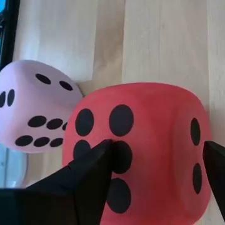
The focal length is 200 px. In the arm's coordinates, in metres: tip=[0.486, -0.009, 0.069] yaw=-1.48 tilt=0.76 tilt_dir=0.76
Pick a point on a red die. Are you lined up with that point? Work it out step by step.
Red die: at (142, 125)
Spot straight below the gripper: (156, 150)
Offset right in the image ≈ 0.002 m
Offset up in the image ≈ 0.011 m
Image right, in the arm's axes = (cos(yaw), sin(yaw)) = (cos(-1.48), sin(-1.48)) = (0.091, -0.996)
Image up, in the arm's axes = (-sin(yaw), cos(yaw)) = (0.996, 0.091)
Move = offset right * image right + offset up * image up = 0.002 * (0.091, -0.996) + 0.011 * (0.996, 0.091) = (0.011, -0.001) m
Target = tip + move = (0.486, -0.009) + (0.011, -0.001) = (0.497, -0.010) m
Length of the move = sqrt(0.011^2 + (-0.001)^2) = 0.011 m
Lined up (within 0.02 m)? 0.011 < 0.02, so yes
